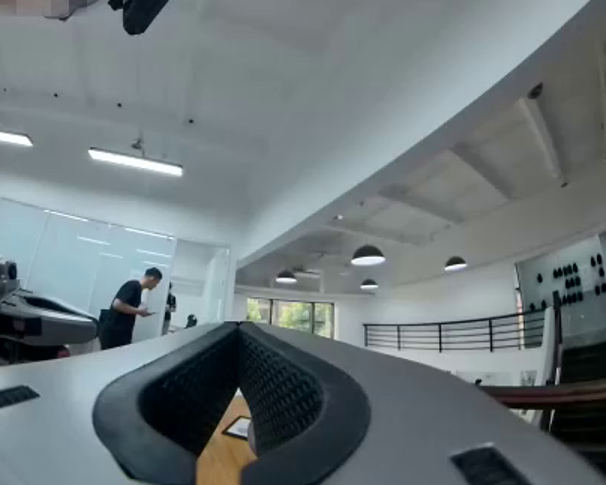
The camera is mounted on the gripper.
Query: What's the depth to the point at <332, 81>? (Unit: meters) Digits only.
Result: 1.97
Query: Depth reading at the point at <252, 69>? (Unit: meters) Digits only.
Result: 2.06
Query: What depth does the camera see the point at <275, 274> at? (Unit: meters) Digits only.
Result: 7.00
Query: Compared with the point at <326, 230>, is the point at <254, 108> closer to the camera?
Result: yes
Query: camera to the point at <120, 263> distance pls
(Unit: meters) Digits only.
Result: 2.71
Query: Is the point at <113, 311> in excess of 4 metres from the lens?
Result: no
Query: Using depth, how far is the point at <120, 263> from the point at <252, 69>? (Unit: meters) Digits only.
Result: 3.25
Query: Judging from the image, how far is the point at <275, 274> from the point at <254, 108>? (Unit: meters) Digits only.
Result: 5.19
